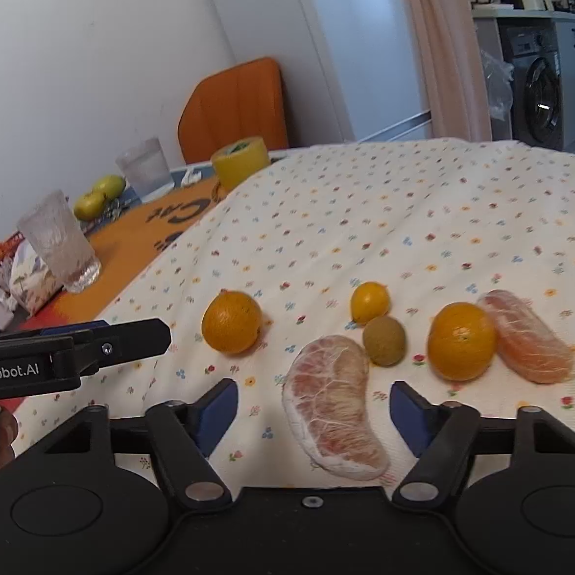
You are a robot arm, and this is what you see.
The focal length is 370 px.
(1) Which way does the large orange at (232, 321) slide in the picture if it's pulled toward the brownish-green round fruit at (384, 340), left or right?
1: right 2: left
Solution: 1
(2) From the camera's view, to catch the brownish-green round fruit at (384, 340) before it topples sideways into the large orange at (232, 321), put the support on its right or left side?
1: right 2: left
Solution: 2
